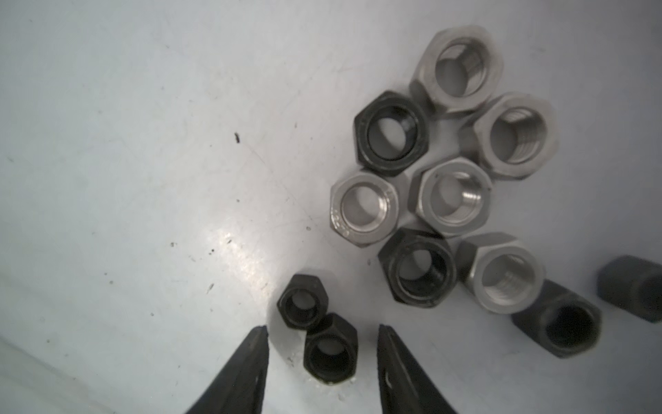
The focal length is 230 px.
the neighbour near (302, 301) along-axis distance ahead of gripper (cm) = 0.6
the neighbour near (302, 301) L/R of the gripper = left
